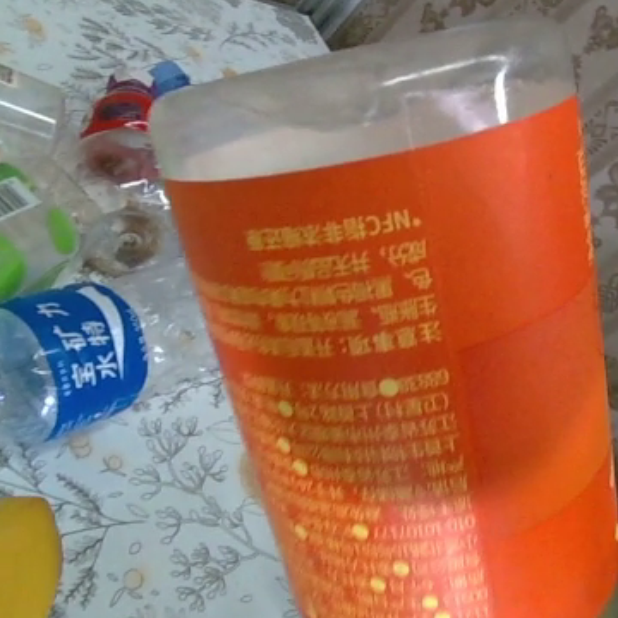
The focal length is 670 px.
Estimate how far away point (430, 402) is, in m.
0.079
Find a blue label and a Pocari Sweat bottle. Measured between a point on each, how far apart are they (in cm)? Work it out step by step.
Blue label: pixel (90, 337), depth ≈ 27.8 cm
Pocari Sweat bottle: pixel (52, 363), depth ≈ 26.4 cm
Gap across the image ≈ 1.3 cm
Depth gap = 27.8 - 26.4 = 1.4 cm
Straight-line distance = √(gap across the image² + depth gap²) = √(1.3² + 1.4²) = 1.9 cm
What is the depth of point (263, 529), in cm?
35.6
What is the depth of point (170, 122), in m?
0.079
